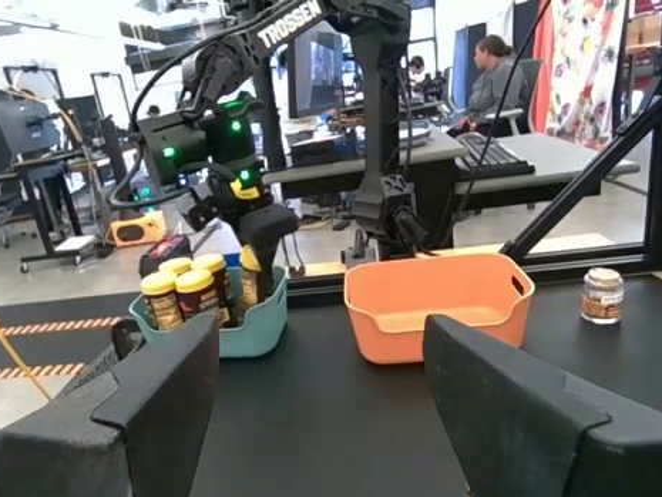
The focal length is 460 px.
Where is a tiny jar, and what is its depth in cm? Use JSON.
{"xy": [604, 282], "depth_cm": 54.4}
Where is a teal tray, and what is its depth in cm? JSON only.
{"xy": [249, 341], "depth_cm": 59.6}
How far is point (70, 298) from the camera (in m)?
3.374
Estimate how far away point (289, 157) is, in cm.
113.9
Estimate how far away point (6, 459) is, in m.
0.040
